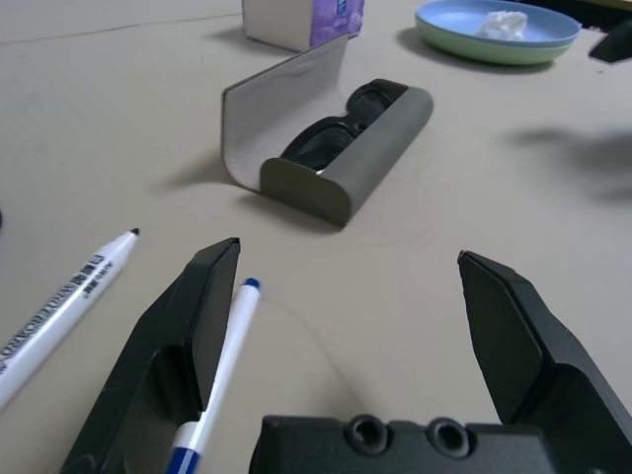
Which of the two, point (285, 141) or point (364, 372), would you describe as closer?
point (364, 372)

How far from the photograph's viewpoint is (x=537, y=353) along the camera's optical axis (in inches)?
3.19

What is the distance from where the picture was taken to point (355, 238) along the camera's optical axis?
0.210m

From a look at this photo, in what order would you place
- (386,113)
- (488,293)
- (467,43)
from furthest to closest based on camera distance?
(467,43)
(386,113)
(488,293)

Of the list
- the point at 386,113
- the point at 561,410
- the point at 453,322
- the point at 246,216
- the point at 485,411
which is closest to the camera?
the point at 561,410

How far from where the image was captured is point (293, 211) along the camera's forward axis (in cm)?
22.3

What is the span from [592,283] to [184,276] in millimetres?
202

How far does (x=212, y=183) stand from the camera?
23.7 cm

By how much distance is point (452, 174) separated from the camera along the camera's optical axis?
10.48 inches

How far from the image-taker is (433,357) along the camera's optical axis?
0.160 meters

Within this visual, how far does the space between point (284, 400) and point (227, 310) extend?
49 millimetres

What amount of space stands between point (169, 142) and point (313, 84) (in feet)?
0.371

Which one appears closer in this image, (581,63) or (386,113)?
(386,113)

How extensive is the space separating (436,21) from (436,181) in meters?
0.376

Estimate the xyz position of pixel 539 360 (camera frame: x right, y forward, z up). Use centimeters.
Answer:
(4.6, 8.0, -2.5)

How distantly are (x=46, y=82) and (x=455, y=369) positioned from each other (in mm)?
366

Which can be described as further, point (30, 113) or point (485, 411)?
point (30, 113)

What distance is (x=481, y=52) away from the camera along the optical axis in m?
0.425

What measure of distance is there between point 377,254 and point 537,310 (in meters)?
0.114

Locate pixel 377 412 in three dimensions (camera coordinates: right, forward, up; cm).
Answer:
(2.2, 14.1, -6.3)

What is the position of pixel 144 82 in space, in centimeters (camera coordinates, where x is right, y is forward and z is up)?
(-14.8, 33.4, 13.5)

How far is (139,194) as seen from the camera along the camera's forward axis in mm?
223

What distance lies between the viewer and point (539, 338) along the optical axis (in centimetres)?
8.3
